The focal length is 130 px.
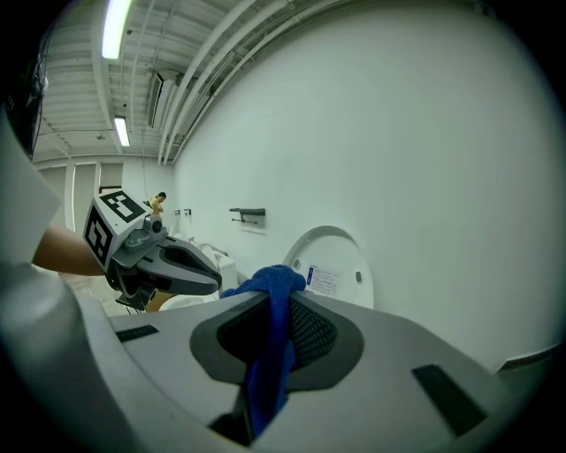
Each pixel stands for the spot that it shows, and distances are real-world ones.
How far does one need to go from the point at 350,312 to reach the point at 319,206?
0.601 meters

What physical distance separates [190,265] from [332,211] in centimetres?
57.1

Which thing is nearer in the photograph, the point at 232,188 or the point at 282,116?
the point at 282,116

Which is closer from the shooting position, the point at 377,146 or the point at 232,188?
the point at 377,146

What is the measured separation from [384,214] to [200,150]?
227.2 cm

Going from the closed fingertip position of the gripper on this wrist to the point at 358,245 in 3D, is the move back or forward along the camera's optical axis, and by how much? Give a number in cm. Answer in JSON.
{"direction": "forward", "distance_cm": 35.5}

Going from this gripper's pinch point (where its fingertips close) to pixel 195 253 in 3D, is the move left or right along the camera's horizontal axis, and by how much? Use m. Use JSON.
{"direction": "left", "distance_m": 0.126}

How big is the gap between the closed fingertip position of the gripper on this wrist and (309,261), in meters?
0.509

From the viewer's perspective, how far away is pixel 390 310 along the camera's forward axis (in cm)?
43.5

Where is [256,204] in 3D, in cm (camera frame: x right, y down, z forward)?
(-18.2, -15.2, 92.7)

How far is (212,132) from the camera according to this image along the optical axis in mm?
1355

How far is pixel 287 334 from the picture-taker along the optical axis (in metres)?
0.090

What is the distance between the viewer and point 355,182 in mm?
510

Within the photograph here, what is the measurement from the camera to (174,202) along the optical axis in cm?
322.0

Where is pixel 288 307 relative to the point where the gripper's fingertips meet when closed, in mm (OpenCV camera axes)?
(12, 9, -14)

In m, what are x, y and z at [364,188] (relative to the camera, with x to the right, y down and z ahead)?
(0.344, -0.155, 0.489)

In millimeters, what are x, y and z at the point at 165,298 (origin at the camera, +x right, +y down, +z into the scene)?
(-965, 604, 819)

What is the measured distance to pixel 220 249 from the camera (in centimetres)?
138.4

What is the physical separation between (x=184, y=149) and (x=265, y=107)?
107.43 inches

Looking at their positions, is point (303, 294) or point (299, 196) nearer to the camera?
point (303, 294)

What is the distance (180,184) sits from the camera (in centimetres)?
257.3

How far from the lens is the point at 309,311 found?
2.88 inches

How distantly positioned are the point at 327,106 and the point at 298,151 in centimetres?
28.9

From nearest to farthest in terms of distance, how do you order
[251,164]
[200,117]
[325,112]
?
[325,112]
[251,164]
[200,117]

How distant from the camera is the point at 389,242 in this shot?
0.444 metres

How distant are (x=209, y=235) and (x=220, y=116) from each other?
4.807 ft

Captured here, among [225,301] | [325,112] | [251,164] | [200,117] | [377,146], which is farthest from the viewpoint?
[200,117]
